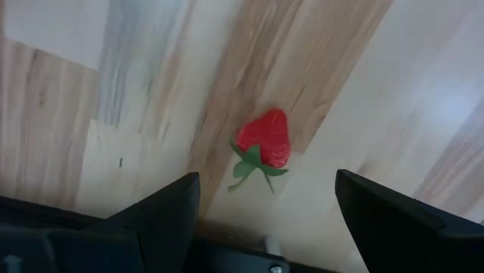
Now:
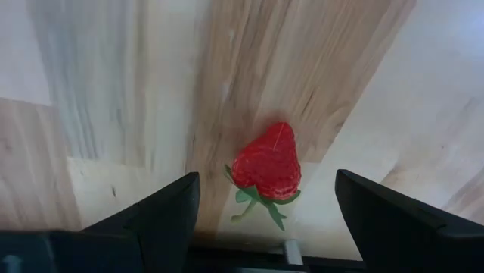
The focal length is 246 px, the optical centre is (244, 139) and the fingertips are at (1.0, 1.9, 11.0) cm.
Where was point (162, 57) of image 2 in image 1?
[197, 42]
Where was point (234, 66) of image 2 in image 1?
[248, 58]
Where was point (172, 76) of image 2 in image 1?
[200, 59]
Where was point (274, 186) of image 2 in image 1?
[271, 151]
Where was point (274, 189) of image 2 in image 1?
[272, 152]
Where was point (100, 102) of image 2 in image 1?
[138, 72]
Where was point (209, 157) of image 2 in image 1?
[215, 134]
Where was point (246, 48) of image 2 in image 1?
[260, 45]
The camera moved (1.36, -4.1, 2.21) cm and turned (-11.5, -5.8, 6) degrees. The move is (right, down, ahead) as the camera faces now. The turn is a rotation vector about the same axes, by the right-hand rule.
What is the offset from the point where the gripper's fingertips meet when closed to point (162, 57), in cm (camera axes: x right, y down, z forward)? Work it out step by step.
Same point in image 1: (197, 42)
Lens distortion: small
With the camera's turn undone = (197, 42) rotated by (11.5, 5.8, -6) degrees = (205, -14)
Shift in y = -14 - 57 = -71 px
Pixels from centre = -14 - 139 = -153 px
Depth = (focal length * move down - pixels from centre * move ahead) / shift = (246 * (-4.1) - (-153) * 2.21) / (-71) = (-1008.6 - (-338.13)) / (-71) = -670.47 / (-71) = 9.4 cm
Right of the camera = (x - centre x) * depth / focal length = (162 - 244) * 9.4 / 246 = -3.1 cm
Down from the camera = (y - centre y) * depth / focal length = (57 - 139) * 9.4 / 246 = -3.1 cm
Offset = (right, down, depth) - fingertips = (-3.1, -3.1, 9.4) - (1.0, 1.9, 11.0) = (-4.1, -5.0, -1.6) cm
Would the fingertips close on that exact spot? no
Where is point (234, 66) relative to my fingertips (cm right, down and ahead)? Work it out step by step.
Same point in image 1: (248, 58)
Lens distortion: small
With the camera's turn undone = (248, 58) rotated by (11.5, 5.8, -6) degrees = (262, -3)
Shift in y = -3 - 66 = -69 px
Pixels from centre = -3 - 139 = -142 px
Depth = (focal length * move down - pixels from centre * move ahead) / shift = (246 * (-4.1) - (-142) * 2.21) / (-69) = (-1008.6 - (-313.82)) / (-69) = -694.78 / (-69) = 10.1 cm
Right of the camera = (x - centre x) * depth / focal length = (234 - 244) * 10.1 / 246 = -0.4 cm
Down from the camera = (y - centre y) * depth / focal length = (66 - 139) * 10.1 / 246 = -3.0 cm
Offset = (right, down, depth) - fingertips = (-0.4, -3.0, 10.1) - (1.0, 1.9, 11.0) = (-1.4, -4.9, -0.9) cm
Would the fingertips close on that exact spot? no
